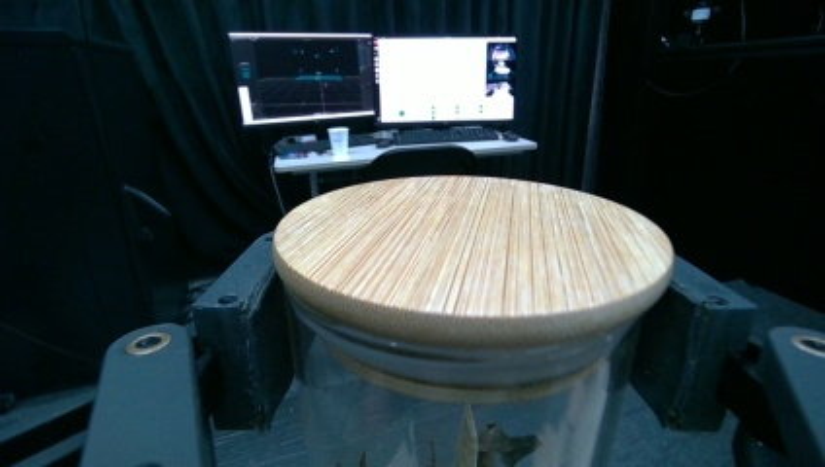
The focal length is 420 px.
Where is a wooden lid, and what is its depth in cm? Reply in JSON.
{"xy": [442, 261], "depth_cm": 7.0}
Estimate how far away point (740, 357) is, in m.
0.069
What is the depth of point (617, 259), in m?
0.071
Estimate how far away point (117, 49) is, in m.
1.460
